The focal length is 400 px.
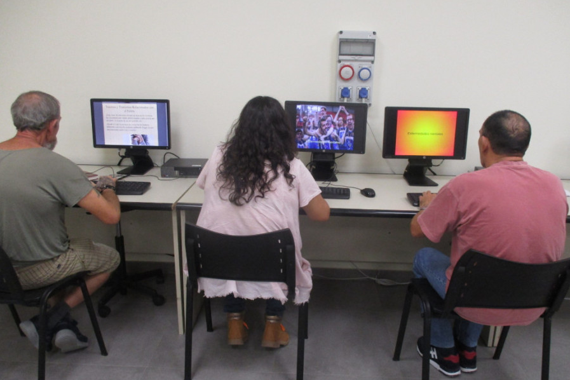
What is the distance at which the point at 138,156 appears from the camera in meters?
2.47

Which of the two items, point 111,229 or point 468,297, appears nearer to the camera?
point 468,297

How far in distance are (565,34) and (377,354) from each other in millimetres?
2042

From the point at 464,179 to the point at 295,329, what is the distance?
1219 millimetres

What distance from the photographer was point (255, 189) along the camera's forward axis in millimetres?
1504

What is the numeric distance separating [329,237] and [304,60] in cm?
112

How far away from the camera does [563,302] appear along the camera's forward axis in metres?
2.46

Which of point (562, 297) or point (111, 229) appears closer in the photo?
point (562, 297)

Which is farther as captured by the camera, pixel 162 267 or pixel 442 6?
pixel 162 267

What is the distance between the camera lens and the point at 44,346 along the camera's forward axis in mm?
1614

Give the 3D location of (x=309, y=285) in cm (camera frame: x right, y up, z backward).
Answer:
(10, -39, -165)

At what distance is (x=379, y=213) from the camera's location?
1.80 meters

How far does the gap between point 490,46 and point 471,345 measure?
1630 millimetres

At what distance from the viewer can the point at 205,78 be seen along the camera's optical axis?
2.42 metres

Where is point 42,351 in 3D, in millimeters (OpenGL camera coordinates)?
(-974, -649, -1614)

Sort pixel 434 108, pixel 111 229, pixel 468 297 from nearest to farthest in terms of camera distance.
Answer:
pixel 468 297 < pixel 434 108 < pixel 111 229

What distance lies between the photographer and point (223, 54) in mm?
2381

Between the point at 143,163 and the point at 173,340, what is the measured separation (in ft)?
3.52

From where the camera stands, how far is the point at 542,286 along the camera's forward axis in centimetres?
135

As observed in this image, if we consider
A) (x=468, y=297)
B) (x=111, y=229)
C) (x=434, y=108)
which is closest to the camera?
(x=468, y=297)

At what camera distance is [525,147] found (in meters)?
1.40

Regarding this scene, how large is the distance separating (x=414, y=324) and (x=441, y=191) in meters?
1.06

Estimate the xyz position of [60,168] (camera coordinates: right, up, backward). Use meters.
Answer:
(-0.84, 0.08, -1.51)
